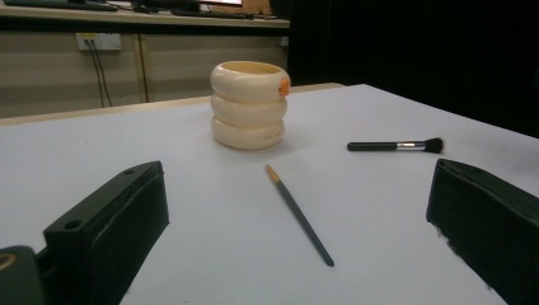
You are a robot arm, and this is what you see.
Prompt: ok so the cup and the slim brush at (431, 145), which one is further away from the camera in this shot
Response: The slim brush

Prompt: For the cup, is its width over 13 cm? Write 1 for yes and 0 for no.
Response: 0

